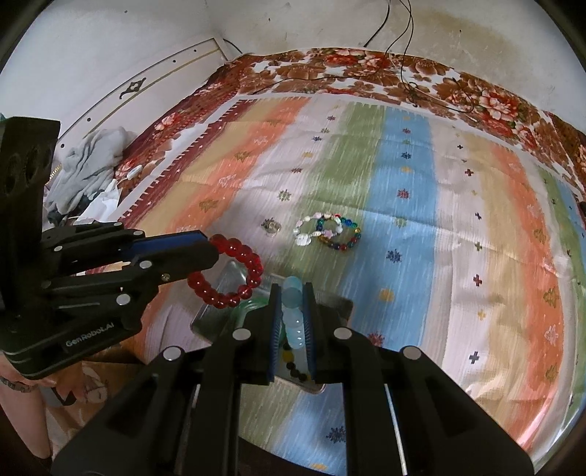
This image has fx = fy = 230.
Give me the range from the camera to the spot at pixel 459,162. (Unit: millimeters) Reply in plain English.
The range from the camera to the spot at pixel 459,162 is 365 mm.
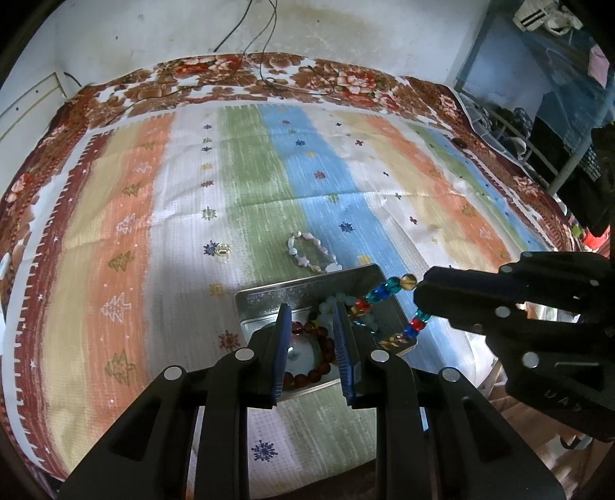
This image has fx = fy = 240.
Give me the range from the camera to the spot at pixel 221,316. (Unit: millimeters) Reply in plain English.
The range from the camera to the spot at pixel 221,316 is 231 mm.
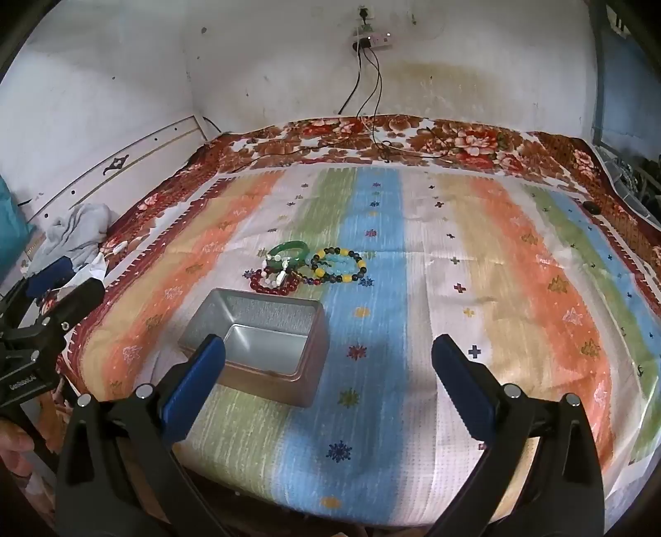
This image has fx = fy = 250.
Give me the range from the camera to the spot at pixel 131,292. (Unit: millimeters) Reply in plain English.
The range from the camera to the spot at pixel 131,292 is 395 mm.
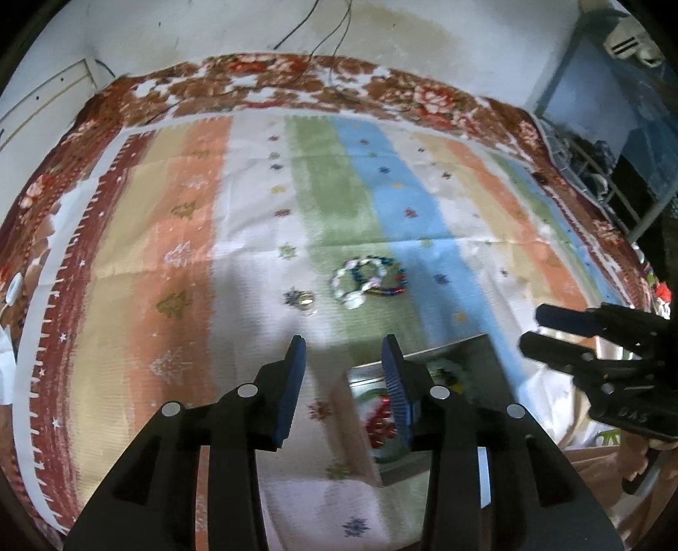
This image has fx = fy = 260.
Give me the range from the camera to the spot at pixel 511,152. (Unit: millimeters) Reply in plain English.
The range from the camera to the spot at pixel 511,152 is 794 mm.
